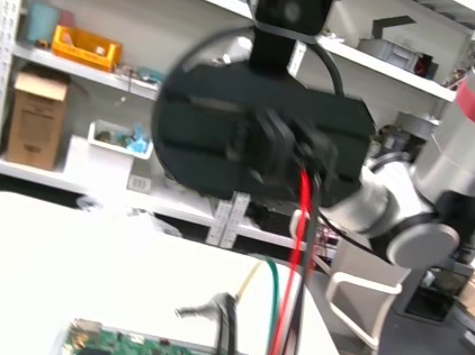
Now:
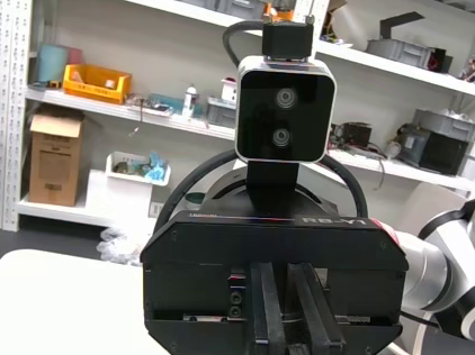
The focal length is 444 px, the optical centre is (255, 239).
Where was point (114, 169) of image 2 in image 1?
[96, 137]
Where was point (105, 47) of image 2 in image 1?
[98, 13]
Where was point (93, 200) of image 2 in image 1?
[73, 166]
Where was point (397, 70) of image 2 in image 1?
[385, 70]
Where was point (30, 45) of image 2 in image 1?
[22, 1]
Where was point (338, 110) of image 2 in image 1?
hidden
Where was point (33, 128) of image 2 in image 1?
[17, 86]
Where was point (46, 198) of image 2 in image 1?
[24, 159]
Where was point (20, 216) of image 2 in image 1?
out of view
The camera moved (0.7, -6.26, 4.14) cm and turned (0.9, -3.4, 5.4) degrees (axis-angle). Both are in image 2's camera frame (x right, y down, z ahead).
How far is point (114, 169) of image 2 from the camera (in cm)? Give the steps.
In image 1: (96, 137)
Lens distortion: small
Without the rotation = (96, 137) rotated by (-0.9, 3.4, -5.4) degrees = (117, 160)
Disparity in y = 160 - 169 = -9 px, too small to triangulate
Depth ≈ 250.9 cm
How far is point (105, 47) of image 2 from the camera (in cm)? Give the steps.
In image 1: (98, 13)
Lens distortion: small
Without the rotation = (98, 13) rotated by (-0.9, 3.4, -5.4) degrees = (109, 40)
Disparity in y = 40 - 47 = -7 px, too small to triangulate
Depth ≈ 253.7 cm
